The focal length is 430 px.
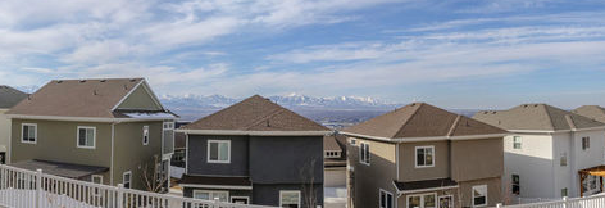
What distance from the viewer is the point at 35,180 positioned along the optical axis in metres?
9.19

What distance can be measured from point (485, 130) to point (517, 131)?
8074 mm

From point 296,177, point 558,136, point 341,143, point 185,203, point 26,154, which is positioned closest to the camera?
point 185,203

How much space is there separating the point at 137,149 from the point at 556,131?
89.3 feet

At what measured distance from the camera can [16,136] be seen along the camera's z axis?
25115 millimetres

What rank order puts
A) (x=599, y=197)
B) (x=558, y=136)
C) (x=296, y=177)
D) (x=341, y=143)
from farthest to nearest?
(x=341, y=143)
(x=558, y=136)
(x=296, y=177)
(x=599, y=197)

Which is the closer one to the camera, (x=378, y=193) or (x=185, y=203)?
(x=185, y=203)

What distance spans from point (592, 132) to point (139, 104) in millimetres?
32587

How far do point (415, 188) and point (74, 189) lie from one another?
58.3 ft

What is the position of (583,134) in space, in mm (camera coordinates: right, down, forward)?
(20005, 2208, 32356)

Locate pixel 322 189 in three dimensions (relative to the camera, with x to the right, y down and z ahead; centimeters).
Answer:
(90, 421, 2119)

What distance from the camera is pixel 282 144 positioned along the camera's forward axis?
21.1 m

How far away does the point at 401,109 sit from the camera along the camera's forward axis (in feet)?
92.0

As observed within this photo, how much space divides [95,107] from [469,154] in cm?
2156

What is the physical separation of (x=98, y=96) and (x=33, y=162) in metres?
5.19

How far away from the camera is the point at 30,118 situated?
24.8m

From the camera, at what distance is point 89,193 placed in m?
8.71

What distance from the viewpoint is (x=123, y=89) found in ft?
87.3

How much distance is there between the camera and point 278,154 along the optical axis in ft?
68.9

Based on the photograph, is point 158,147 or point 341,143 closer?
point 158,147

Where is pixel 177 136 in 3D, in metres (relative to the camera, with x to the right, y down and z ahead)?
(-12.77, 3.33, 42.74)

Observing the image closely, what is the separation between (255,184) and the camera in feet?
68.5

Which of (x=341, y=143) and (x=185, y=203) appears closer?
(x=185, y=203)
